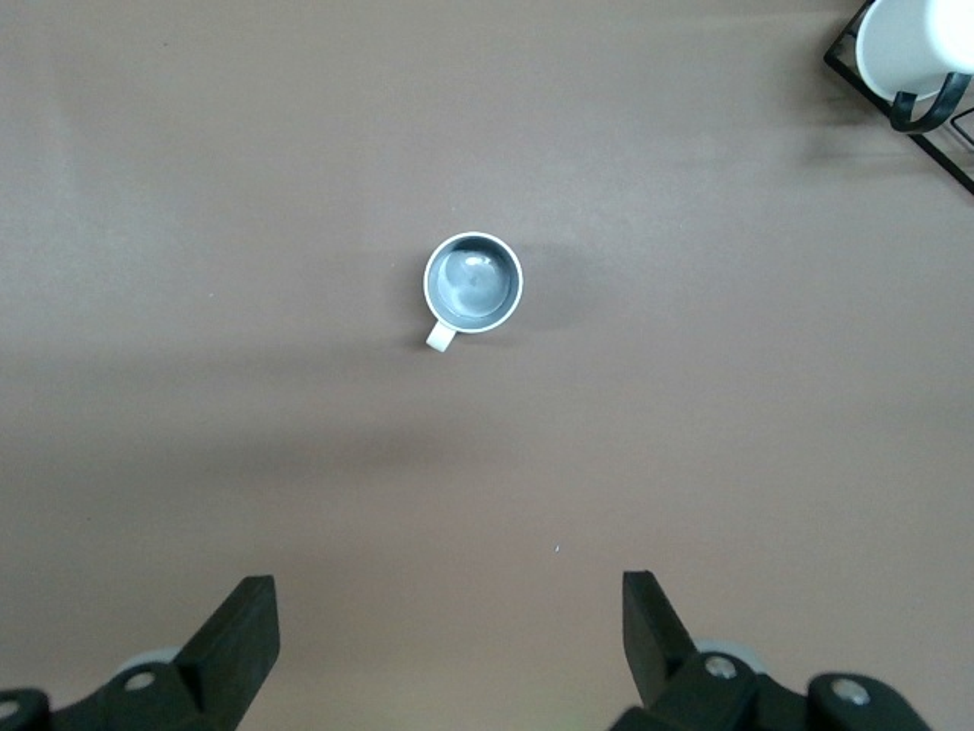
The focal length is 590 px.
Question: How far in the gripper's pointing direction does the cup at [475, 277] lie beyond the fingertips (cm)? Round it.
Answer: 43

